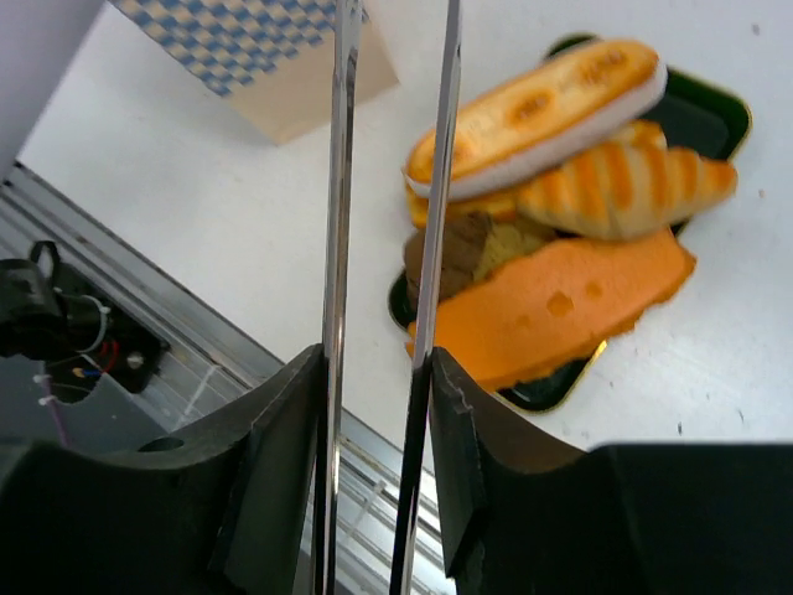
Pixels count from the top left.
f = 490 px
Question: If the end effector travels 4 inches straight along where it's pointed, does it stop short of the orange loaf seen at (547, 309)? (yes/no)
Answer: Yes

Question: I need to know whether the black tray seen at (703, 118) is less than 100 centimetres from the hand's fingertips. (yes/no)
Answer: Yes

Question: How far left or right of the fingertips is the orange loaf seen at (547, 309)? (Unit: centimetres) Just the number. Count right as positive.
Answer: 12.0

